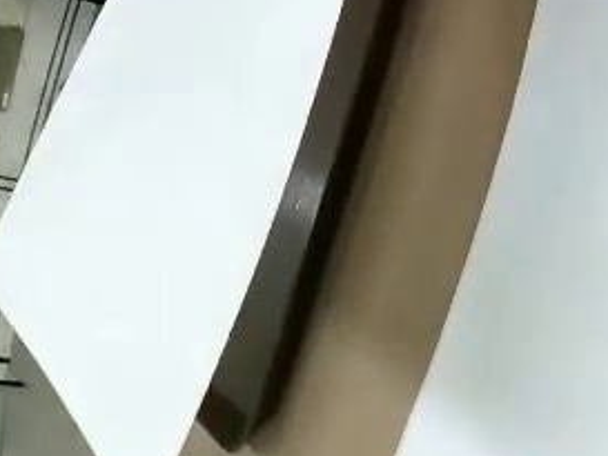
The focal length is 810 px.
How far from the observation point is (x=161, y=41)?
0.331 m

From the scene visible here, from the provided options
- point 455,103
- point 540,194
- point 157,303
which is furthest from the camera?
point 455,103

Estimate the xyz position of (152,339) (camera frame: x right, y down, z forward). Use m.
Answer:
(-0.050, 0.037, 0.261)

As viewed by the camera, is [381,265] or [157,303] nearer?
[157,303]

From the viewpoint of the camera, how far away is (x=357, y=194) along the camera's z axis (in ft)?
1.752

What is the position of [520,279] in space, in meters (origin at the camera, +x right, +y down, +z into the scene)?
(0.112, 0.024, 0.406)

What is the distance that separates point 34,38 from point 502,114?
386.5 cm

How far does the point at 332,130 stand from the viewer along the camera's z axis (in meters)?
0.563

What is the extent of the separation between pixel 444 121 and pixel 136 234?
0.813 ft

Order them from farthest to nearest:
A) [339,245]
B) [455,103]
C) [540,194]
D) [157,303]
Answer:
1. [339,245]
2. [455,103]
3. [540,194]
4. [157,303]

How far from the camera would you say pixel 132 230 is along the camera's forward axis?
0.967 ft

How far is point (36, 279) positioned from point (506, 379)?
235 mm

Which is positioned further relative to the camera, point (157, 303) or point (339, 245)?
point (339, 245)

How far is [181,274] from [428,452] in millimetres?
228

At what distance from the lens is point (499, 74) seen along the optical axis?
0.447 meters

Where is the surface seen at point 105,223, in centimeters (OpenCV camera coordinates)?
(-7.7, -0.3, 31.1)

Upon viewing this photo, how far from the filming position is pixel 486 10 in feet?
1.531

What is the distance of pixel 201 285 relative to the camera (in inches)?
9.93

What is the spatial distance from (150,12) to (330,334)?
26.1 centimetres

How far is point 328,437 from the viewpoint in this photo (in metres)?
0.507

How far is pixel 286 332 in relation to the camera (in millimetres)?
542

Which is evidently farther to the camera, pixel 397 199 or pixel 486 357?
pixel 397 199

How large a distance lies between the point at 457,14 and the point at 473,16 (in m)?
0.014
